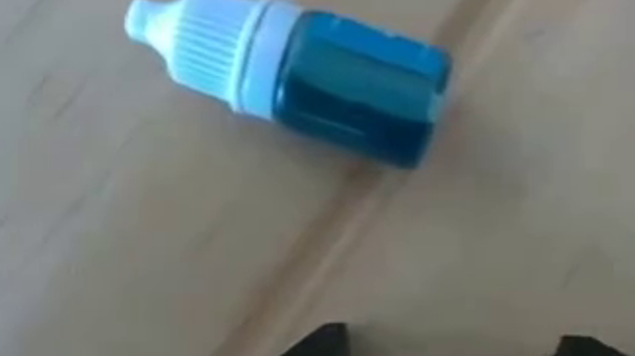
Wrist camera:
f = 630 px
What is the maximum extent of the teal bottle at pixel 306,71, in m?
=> About 0.049 meters.
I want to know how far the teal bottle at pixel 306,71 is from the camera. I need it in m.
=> About 0.088 meters.
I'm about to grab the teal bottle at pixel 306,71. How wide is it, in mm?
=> About 16 millimeters.
